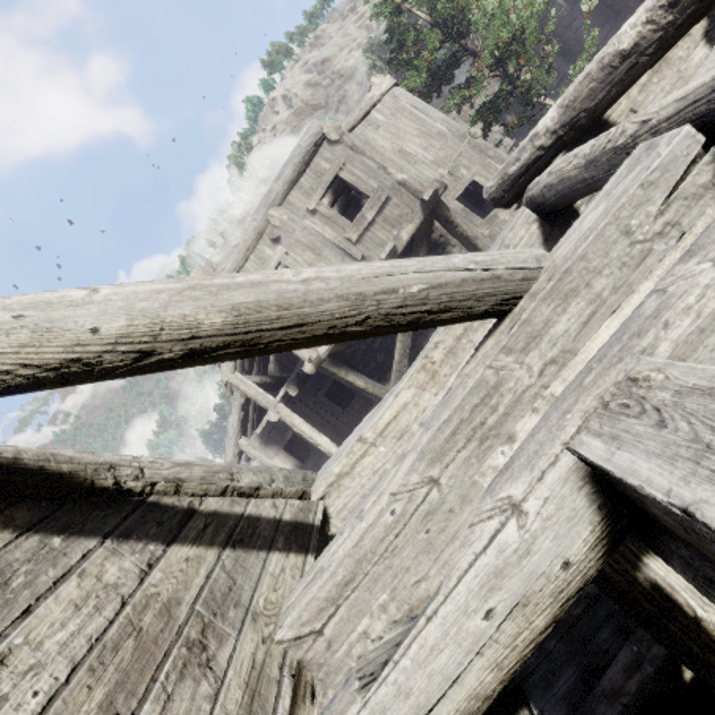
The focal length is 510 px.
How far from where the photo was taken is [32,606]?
2.49m

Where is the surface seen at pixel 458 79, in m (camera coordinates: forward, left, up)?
(38.28, -7.46, 20.56)

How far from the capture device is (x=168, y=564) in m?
3.36

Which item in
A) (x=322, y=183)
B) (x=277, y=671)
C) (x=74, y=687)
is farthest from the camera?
(x=322, y=183)

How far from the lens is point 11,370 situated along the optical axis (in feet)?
7.17

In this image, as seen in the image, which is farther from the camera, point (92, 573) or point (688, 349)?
point (92, 573)

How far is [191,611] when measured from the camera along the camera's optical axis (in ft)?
10.2

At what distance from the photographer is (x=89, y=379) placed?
239cm

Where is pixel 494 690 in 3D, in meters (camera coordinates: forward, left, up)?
(1.74, -0.48, -1.17)

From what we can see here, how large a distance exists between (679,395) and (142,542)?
130 inches

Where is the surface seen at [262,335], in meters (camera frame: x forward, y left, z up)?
(2.65, 0.50, 0.11)

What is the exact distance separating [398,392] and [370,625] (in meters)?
2.84

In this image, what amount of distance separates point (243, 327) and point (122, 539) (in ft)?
6.00

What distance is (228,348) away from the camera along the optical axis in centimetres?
259

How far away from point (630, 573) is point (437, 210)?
31.9 ft

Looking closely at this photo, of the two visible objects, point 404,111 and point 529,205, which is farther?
point 404,111

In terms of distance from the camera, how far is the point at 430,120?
1361cm

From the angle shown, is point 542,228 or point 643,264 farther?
point 542,228

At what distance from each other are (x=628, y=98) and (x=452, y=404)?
4395 millimetres

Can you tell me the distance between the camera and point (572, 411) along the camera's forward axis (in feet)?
5.69

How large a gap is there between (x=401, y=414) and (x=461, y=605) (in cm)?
410

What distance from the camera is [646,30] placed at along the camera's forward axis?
441 centimetres

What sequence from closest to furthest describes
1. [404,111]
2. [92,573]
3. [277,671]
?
[92,573]
[277,671]
[404,111]
